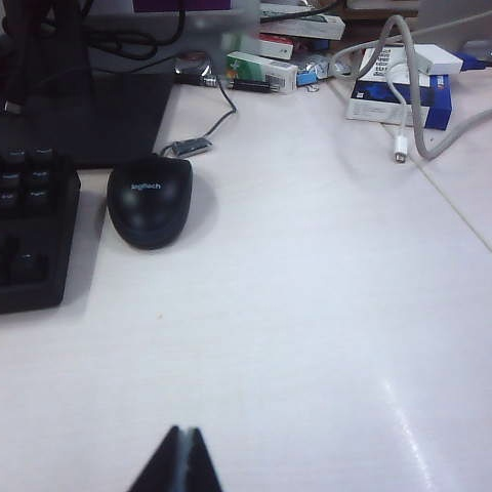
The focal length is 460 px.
> Does the black mouse have to move left or right to be centred horizontally in the picture?
(A) right (B) left
(A)
> With the gripper camera view in mind, would the black mouse be narrower than 1 inch?
(A) No (B) Yes
(A)
